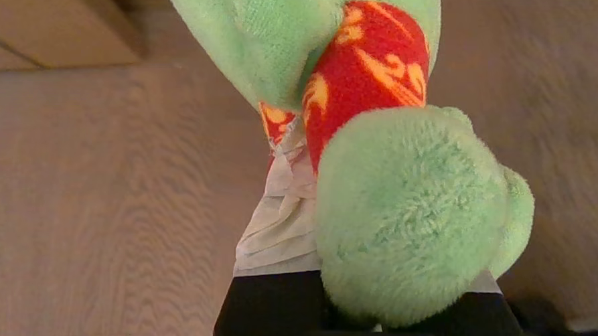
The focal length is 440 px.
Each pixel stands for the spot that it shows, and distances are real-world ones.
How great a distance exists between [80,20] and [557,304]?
0.839 m

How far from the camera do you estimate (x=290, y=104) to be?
0.467ft

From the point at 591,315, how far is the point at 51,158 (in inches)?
36.69

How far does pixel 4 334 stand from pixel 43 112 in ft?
1.167

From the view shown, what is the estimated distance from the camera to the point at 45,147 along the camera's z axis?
72.0 cm

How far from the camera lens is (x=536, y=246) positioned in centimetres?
72.5

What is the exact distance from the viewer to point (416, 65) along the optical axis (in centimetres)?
13.6

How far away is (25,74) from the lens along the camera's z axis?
728mm

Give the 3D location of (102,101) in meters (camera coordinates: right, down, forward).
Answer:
(-0.329, -0.112, 0.729)

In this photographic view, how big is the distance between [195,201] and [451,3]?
563mm

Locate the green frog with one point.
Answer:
(360, 100)

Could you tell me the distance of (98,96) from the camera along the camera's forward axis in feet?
2.393

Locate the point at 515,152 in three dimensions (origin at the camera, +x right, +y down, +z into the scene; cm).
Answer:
(37.6, -2.6, 74.5)

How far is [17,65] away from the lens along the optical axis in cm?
67.6

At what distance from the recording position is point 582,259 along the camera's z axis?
2.402 ft
